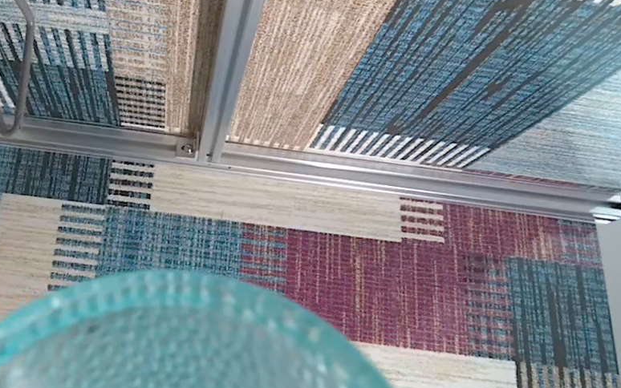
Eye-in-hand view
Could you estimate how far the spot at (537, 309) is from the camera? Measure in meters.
approximately 0.812 meters
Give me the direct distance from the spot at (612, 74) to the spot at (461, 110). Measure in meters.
approximately 0.130 meters
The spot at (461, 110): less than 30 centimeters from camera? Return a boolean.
false
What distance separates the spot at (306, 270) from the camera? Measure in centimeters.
approximately 74.4 centimeters
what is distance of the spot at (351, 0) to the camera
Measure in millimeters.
approximately 486 millimeters
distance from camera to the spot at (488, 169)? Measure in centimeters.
approximately 80.1 centimeters
